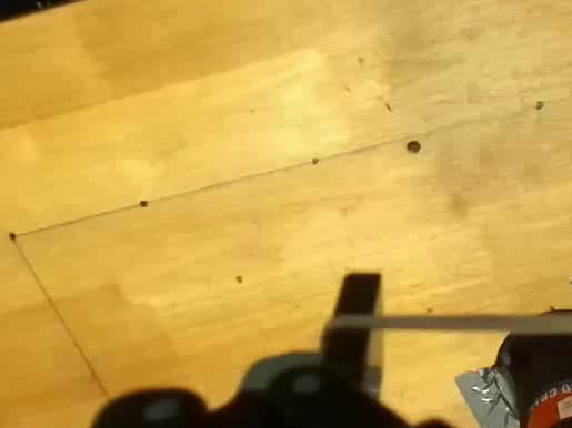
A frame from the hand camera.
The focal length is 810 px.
> Depth reading at pixel (2, 250)? Write numbers in words.
sixty-six centimetres
> Depth reading at pixel (470, 337)? Write numbers in words.
sixty-two centimetres
> Depth reading at pixel (420, 58)? Write numbers in words.
fifty-two centimetres
